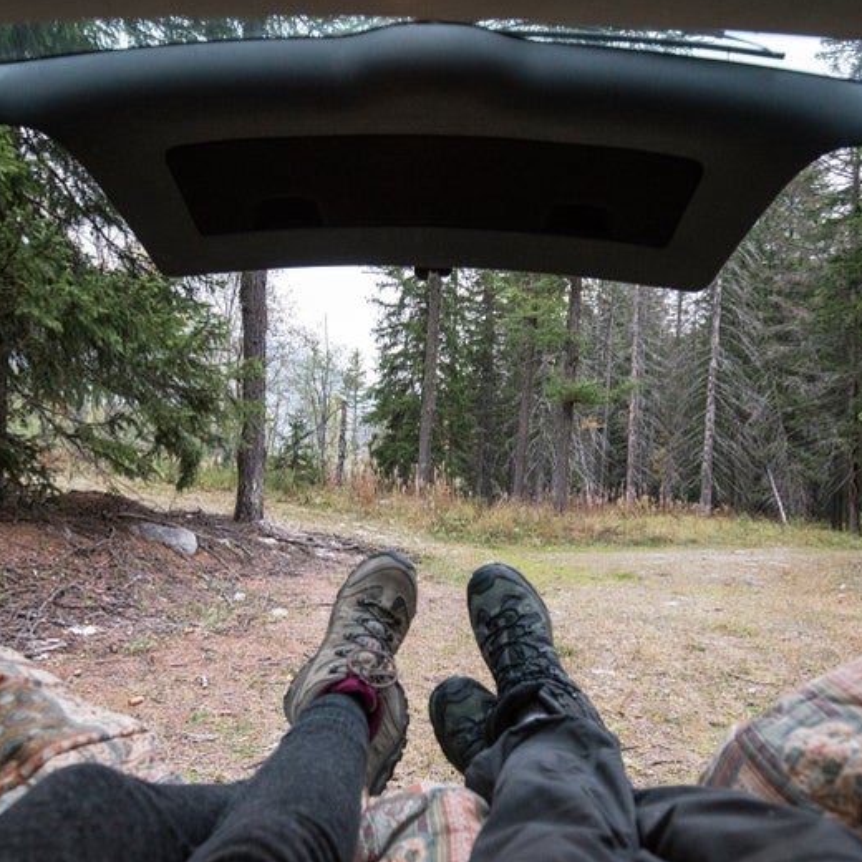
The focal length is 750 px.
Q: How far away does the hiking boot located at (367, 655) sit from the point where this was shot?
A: 75.4 cm
